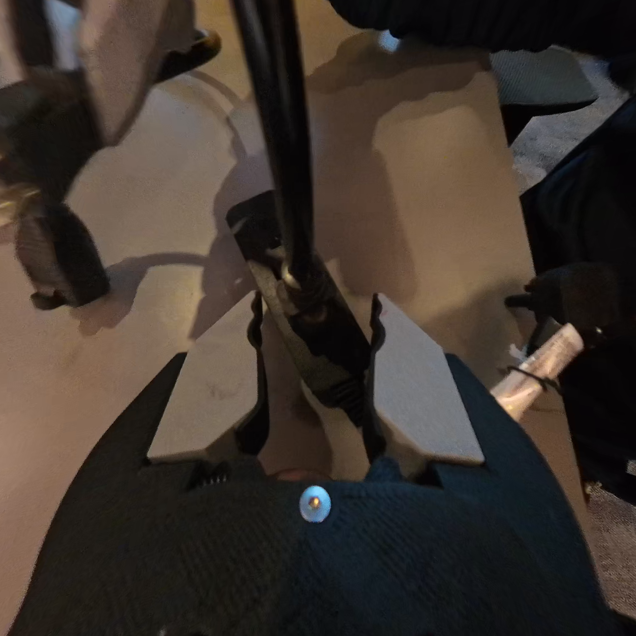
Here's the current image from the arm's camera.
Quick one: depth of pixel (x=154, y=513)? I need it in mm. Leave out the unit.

48

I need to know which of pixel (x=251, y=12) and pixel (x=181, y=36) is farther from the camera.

pixel (x=181, y=36)

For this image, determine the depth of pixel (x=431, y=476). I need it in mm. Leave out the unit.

61

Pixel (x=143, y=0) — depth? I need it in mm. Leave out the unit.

76

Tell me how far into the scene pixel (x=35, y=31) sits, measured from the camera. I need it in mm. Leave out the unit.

80

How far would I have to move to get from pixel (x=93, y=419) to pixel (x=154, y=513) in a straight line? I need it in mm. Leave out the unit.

130

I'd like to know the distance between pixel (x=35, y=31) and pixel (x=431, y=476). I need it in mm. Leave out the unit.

167

